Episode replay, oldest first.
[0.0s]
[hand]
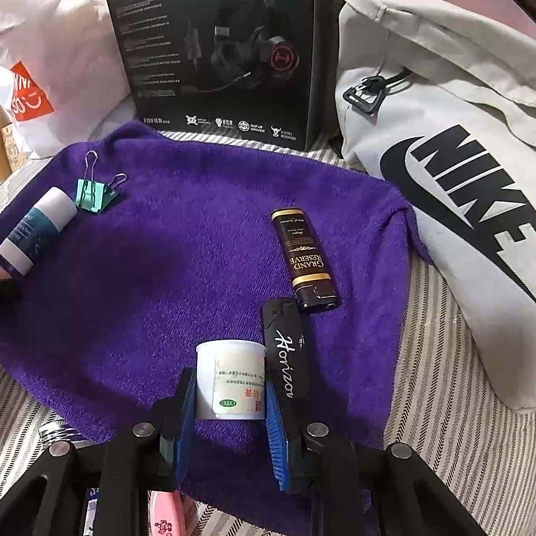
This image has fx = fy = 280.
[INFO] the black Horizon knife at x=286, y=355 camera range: 134 mm.
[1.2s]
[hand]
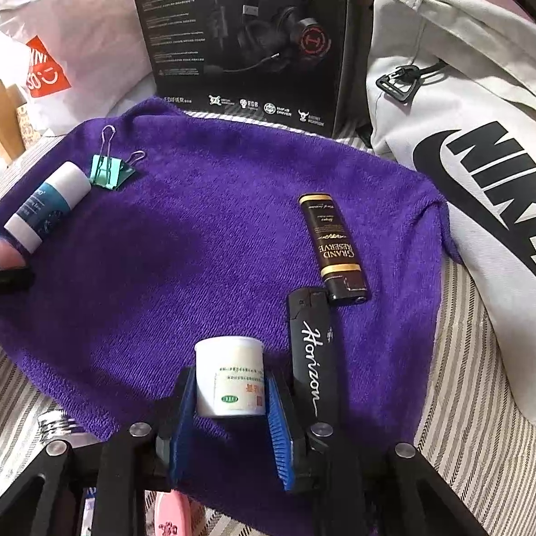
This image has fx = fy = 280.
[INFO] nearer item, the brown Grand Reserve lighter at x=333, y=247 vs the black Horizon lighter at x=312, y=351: The black Horizon lighter.
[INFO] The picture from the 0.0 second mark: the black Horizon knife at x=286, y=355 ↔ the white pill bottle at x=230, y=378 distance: 40 mm.
